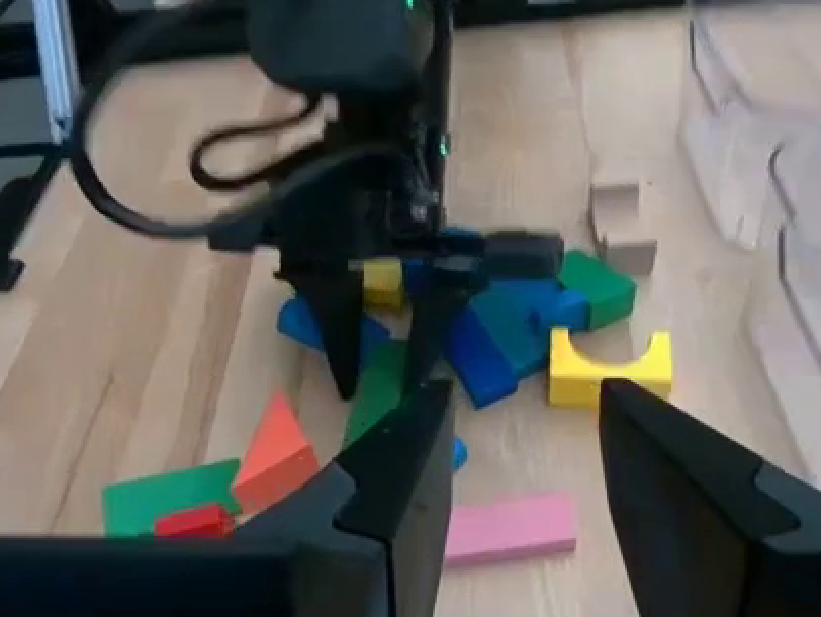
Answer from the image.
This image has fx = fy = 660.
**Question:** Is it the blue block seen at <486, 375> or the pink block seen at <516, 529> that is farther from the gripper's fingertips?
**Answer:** The blue block

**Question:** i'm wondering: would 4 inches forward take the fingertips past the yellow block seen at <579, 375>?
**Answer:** No

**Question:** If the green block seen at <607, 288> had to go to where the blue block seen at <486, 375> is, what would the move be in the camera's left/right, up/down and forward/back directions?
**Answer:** 2.7 inches to the left, 1.8 inches down, 0.6 inches back

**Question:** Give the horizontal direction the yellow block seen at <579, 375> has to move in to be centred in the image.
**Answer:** Left

